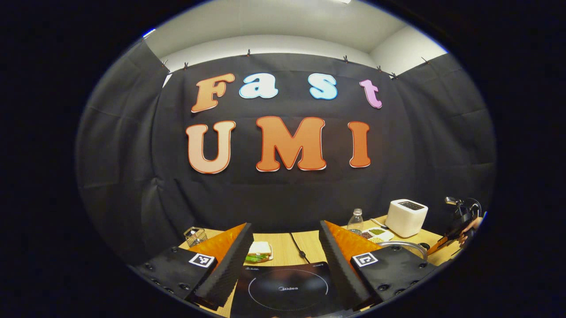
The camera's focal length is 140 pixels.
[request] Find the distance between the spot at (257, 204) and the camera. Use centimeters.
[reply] 62.8 cm
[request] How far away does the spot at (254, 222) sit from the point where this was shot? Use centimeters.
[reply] 61.9 cm
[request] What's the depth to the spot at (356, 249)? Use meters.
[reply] 0.075 m
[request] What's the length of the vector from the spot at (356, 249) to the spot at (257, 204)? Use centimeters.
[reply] 60.2 cm
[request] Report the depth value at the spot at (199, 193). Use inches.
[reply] 24.0 in
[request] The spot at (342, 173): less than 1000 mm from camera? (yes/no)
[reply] yes
